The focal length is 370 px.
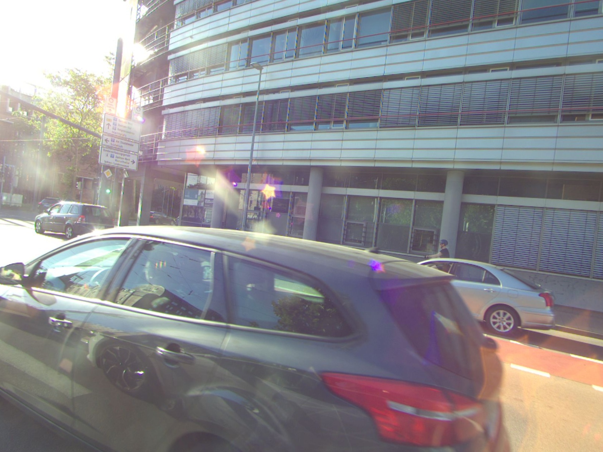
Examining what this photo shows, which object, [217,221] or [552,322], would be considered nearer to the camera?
[552,322]

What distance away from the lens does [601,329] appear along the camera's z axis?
977cm

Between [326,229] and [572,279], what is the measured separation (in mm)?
9465

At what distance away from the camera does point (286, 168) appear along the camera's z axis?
18071 millimetres

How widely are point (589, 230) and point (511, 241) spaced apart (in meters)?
2.30

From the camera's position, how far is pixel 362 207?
16.6 metres

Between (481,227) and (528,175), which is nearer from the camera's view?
(528,175)

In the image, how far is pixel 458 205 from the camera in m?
13.7

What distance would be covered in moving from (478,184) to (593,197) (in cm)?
356

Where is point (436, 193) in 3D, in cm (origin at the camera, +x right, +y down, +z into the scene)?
(531, -121, 1460)

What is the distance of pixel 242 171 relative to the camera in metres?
20.4

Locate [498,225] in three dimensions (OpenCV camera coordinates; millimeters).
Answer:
(7190, -28, 13513)

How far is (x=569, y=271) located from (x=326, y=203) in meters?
9.78

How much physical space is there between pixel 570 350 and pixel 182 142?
1984 cm

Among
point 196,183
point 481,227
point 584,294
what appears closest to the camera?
point 584,294

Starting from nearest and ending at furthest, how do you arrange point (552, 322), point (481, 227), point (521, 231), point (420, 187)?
1. point (552, 322)
2. point (521, 231)
3. point (481, 227)
4. point (420, 187)

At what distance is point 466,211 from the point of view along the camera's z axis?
1441cm

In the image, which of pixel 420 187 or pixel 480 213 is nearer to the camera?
pixel 480 213

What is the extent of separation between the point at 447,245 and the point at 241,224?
11.3 meters

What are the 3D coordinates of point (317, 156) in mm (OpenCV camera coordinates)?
(682, -2901, 16234)

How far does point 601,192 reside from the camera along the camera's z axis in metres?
12.3

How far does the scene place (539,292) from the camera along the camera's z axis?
7.74 meters

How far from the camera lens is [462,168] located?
13.3 metres
